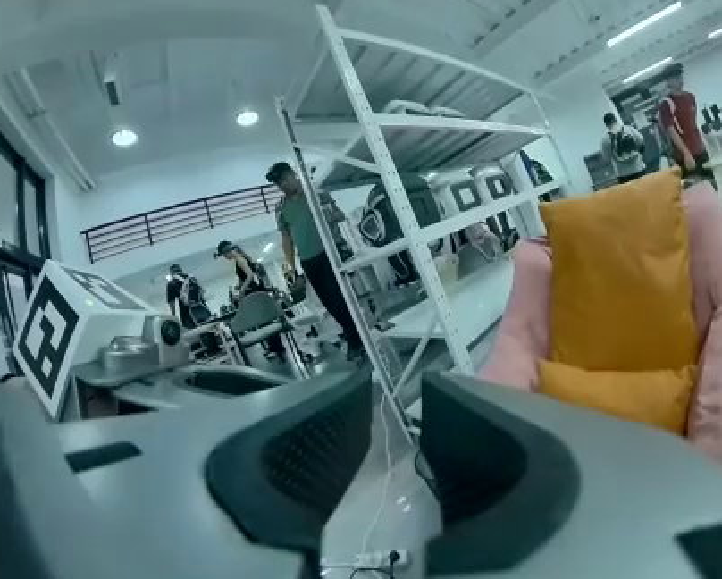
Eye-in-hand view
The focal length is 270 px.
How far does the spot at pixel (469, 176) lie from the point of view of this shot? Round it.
~127 cm

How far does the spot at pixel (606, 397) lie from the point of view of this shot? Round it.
~41 cm

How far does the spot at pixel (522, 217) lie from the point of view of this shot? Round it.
~223 cm

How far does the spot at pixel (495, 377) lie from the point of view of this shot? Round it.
~65 cm

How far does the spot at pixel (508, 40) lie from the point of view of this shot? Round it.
~190 cm

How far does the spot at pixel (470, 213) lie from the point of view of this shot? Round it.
~94 cm

